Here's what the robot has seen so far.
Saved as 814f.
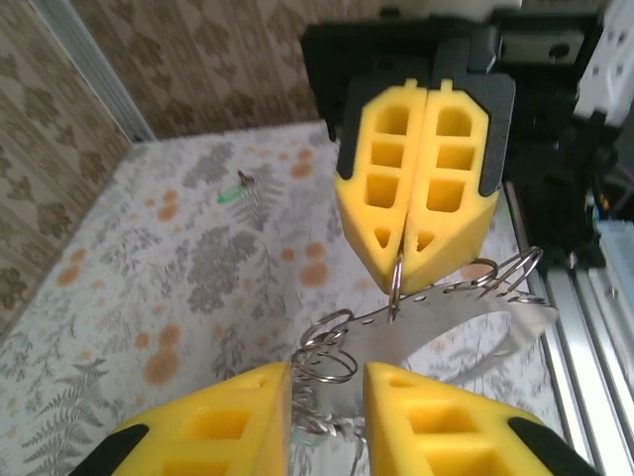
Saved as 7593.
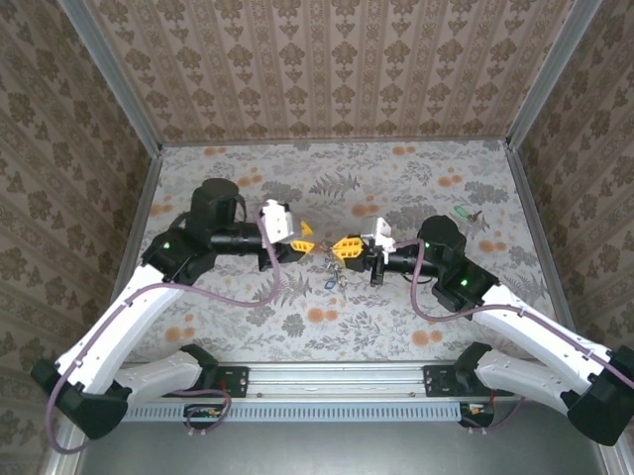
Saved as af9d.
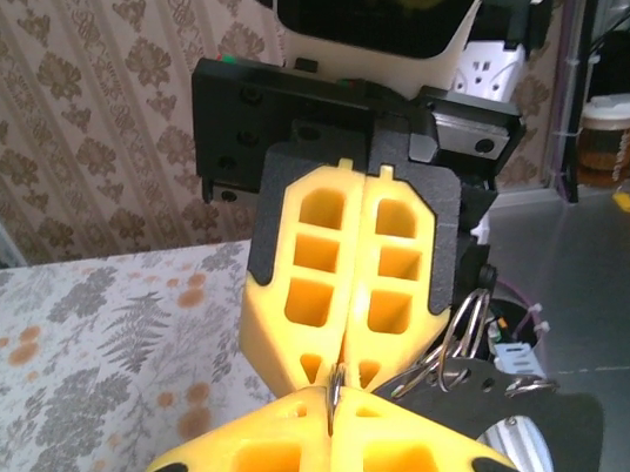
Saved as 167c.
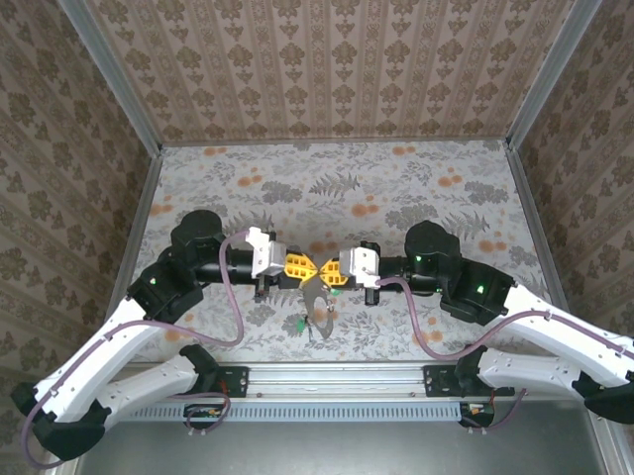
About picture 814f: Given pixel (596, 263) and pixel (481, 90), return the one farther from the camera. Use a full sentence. Comparing pixel (596, 263) with pixel (481, 90), the object at greater depth is pixel (596, 263).
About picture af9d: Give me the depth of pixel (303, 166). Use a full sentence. Pixel (303, 166) lies at roughly 118 millimetres from the camera.
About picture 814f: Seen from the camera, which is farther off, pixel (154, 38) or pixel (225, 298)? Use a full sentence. Comparing pixel (225, 298) and pixel (154, 38), the more distant object is pixel (154, 38).
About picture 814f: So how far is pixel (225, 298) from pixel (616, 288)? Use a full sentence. Going straight from pixel (225, 298) to pixel (616, 288) covers 461 millimetres.
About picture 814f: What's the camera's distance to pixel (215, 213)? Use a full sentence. Along the camera's viewing axis, pixel (215, 213) is 629 millimetres out.
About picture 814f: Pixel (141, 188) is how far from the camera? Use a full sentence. From the look of it, pixel (141, 188) is 719 millimetres from the camera.
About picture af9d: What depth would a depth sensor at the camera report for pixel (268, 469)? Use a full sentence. The camera sees pixel (268, 469) at a depth of 73 millimetres.
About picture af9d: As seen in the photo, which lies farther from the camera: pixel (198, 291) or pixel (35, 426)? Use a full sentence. Of pixel (198, 291) and pixel (35, 426), the more distant from the viewpoint is pixel (198, 291).
